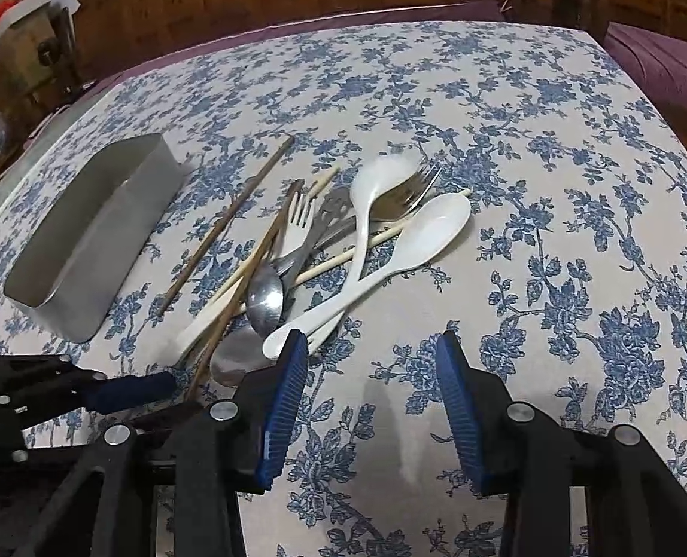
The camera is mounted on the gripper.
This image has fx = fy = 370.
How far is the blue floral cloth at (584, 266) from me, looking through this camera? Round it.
0.20 metres or so.
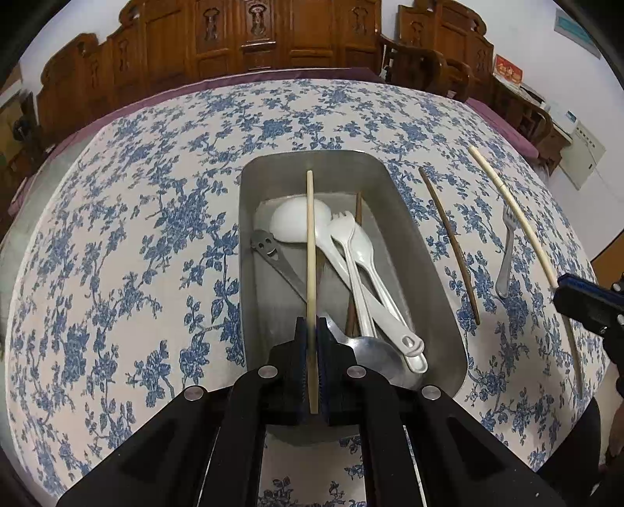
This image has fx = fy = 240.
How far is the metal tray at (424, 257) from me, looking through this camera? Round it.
0.15 metres or so.
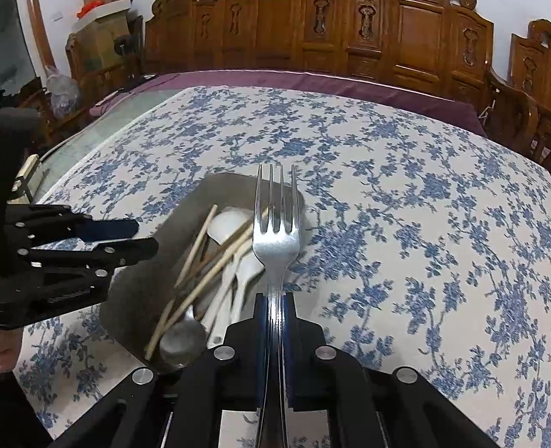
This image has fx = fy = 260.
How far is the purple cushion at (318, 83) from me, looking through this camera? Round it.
0.98 metres or so.
